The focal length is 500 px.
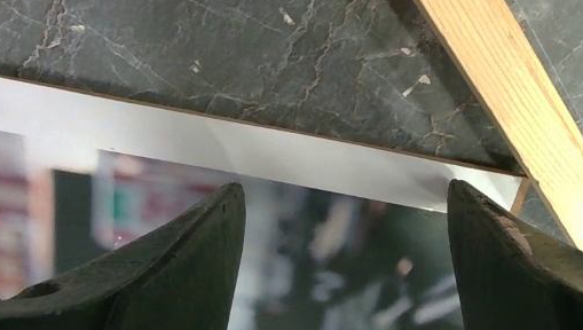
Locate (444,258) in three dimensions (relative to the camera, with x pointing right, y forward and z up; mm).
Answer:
(50, 160, -31)

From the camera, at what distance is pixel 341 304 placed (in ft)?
0.56

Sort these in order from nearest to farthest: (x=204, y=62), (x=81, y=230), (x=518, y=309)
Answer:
(x=518, y=309), (x=204, y=62), (x=81, y=230)

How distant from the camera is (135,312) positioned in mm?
78

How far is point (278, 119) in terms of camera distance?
0.15 metres

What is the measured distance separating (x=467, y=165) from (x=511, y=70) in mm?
38

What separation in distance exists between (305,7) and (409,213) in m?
0.07

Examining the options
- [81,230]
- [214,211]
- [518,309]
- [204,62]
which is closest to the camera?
[518,309]

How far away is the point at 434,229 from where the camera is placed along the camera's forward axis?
0.16 m

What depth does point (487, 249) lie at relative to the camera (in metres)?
0.10

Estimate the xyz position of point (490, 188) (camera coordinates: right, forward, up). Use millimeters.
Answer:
(62, 149, -7)

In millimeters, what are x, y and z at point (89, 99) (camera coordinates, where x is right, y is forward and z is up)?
(-56, 146, 19)

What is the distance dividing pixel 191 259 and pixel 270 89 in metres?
0.06

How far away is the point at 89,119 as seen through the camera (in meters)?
0.15

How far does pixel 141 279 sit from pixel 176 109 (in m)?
0.07

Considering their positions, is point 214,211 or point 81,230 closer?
point 214,211

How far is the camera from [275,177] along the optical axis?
15.3cm

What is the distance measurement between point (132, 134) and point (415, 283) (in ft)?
0.33

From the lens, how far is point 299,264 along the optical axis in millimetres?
165

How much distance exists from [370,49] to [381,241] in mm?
61

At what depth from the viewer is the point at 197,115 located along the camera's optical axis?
0.15 metres

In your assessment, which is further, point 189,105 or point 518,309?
point 189,105
